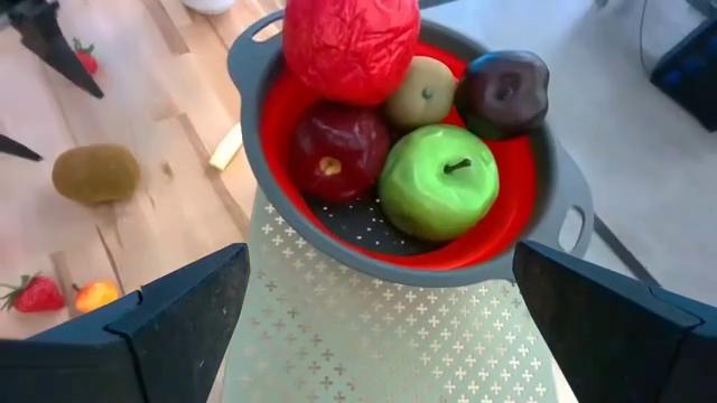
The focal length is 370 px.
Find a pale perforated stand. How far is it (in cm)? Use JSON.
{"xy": [370, 335], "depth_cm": 23.8}
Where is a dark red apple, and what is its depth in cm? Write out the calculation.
Position in the image: (340, 151)
Edge pixels: (330, 200), (346, 104)
Span in pixels = √((346 - 330)² + (200 - 104)²) = 97 px
Physical span ≈ 6.0 cm
Distance from the camera = focal length × physical span / span in pixels = 370 × 6.0 / 97 = 22.9 cm
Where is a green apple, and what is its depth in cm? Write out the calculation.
Position in the image: (438, 183)
Edge pixels: (394, 225), (480, 140)
Span in pixels = √((480 - 394)² + (225 - 140)²) = 121 px
Physical span ≈ 7.7 cm
Distance from the camera = focal length × physical span / span in pixels = 370 × 7.7 / 121 = 23.5 cm
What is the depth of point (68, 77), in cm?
32.7
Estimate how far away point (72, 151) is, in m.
0.351
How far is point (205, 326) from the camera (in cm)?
8.2
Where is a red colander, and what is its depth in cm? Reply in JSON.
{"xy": [538, 178], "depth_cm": 23.6}
